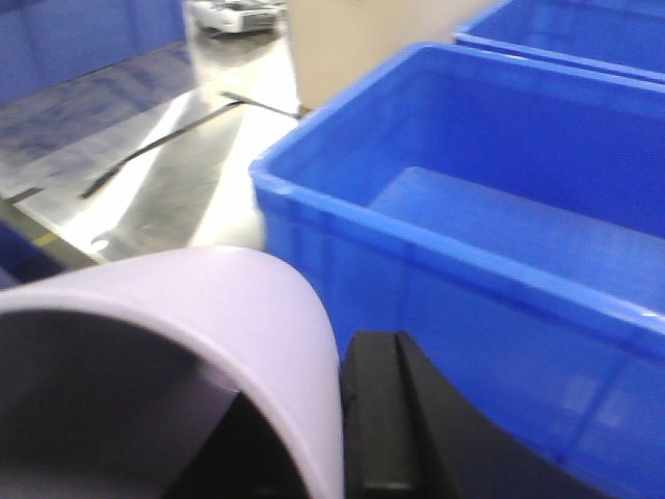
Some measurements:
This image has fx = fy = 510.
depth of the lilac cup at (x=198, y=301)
Approx. 0.082 metres.
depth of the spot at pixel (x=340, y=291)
Approx. 0.399 metres.
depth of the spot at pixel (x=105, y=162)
Approx. 0.713 metres.
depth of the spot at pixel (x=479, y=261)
Approx. 0.312 metres.
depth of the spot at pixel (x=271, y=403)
Approx. 0.076 metres.
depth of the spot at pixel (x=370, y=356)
Approx. 0.114 metres.
